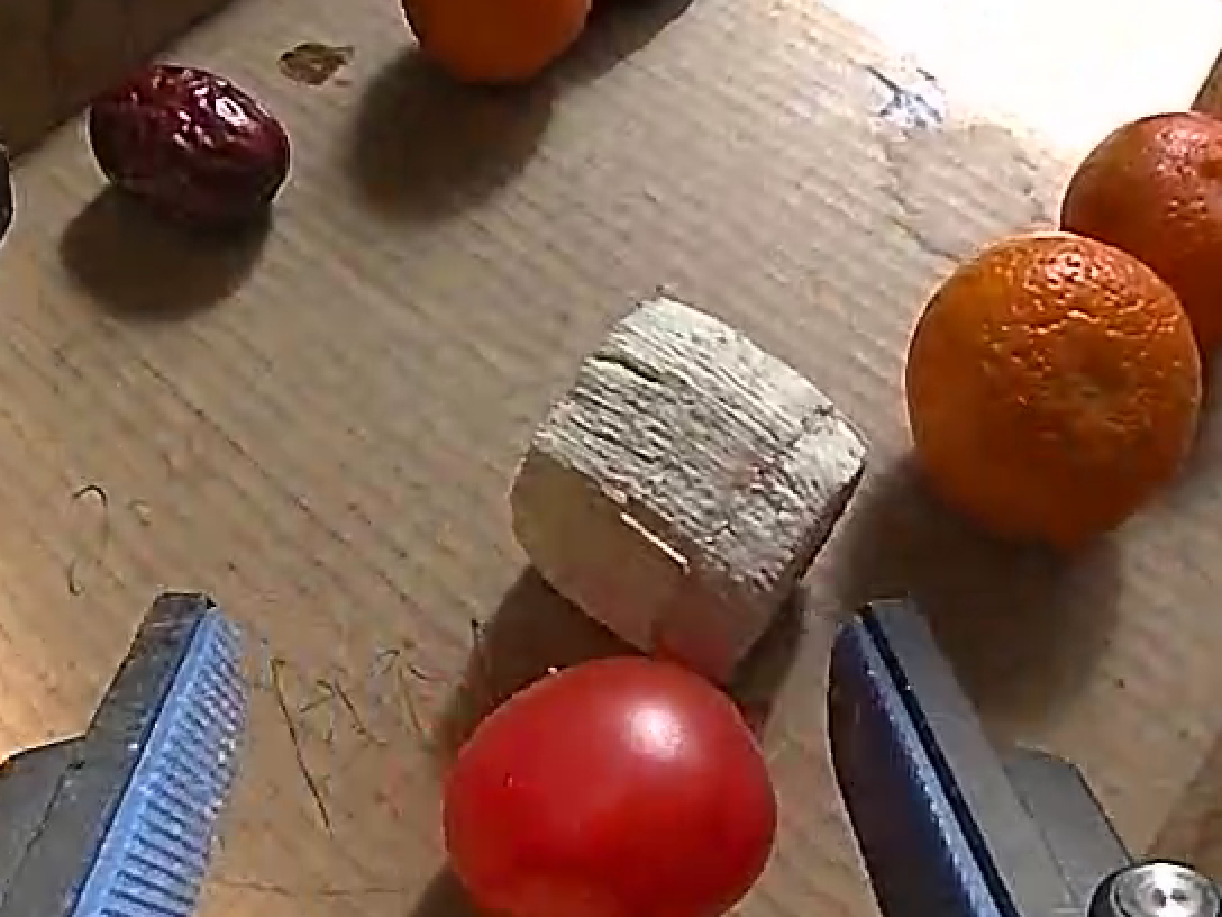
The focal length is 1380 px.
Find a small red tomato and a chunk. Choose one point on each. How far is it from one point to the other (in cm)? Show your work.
Small red tomato: pixel (616, 799), depth ~ 11.9 cm
Chunk: pixel (690, 475), depth ~ 13.6 cm
Gap across the image ~ 2.9 cm
Depth gap = 13.6 - 11.9 = 1.7 cm
Straight-line distance = sqrt(gap across the image**2 + depth gap**2) = sqrt(2.9**2 + 1.7**2) = 3.4 cm
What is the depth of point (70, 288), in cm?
19.6
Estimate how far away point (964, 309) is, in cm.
14.9
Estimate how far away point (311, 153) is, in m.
0.208
